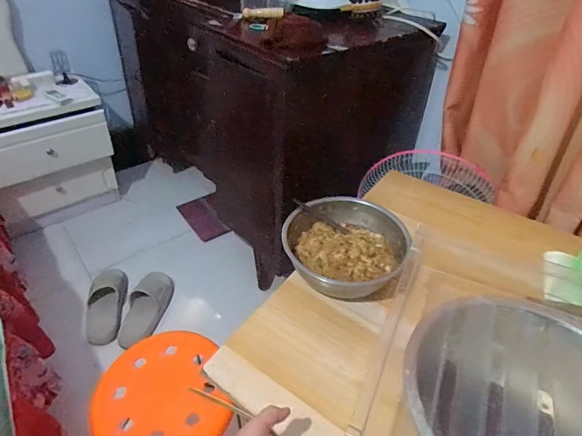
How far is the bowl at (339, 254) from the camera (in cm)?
77.9
